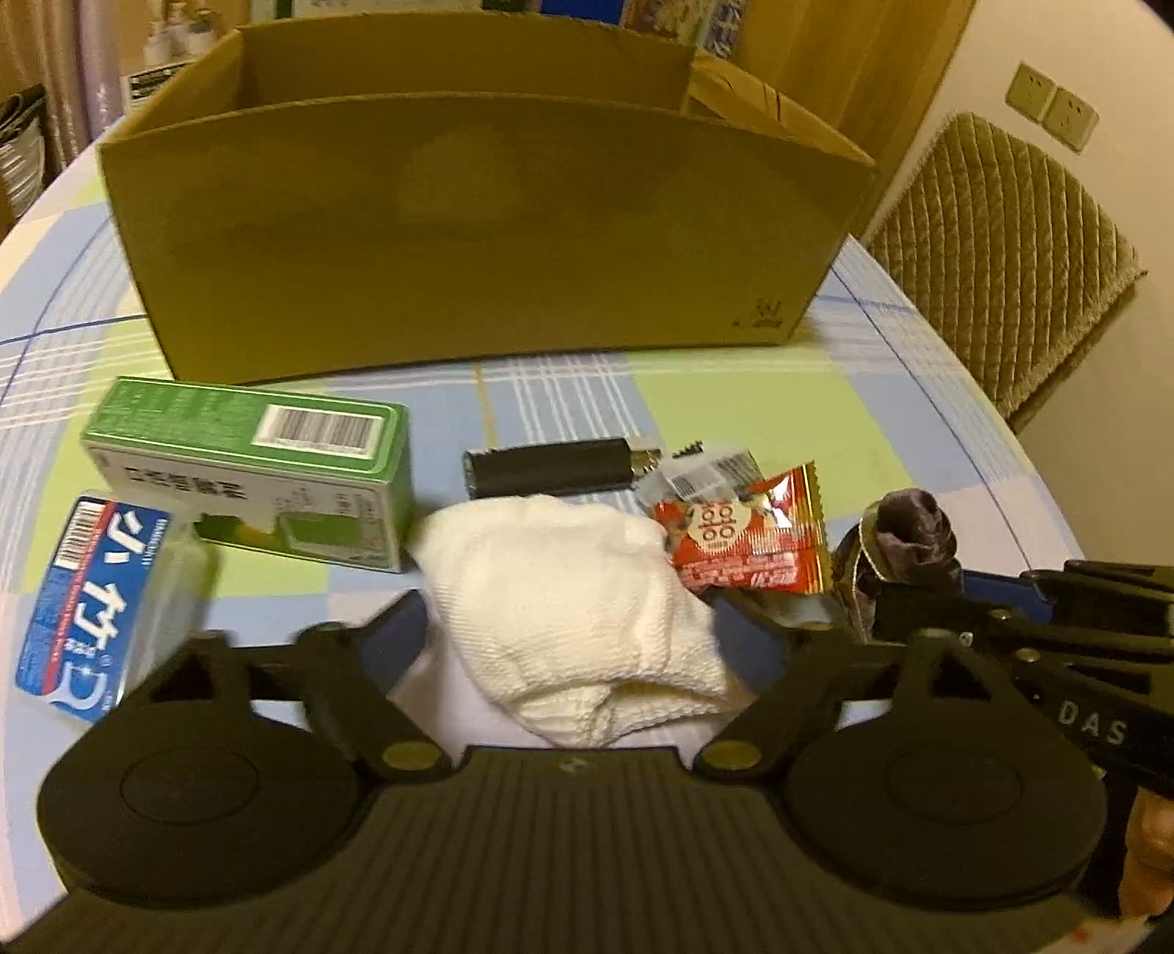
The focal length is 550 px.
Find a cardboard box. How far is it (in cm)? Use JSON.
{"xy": [299, 475], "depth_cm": 13.9}
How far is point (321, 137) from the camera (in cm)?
14.0
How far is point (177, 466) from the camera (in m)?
0.136
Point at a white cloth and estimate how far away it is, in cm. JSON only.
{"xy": [564, 610], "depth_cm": 13.9}
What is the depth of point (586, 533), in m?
0.168
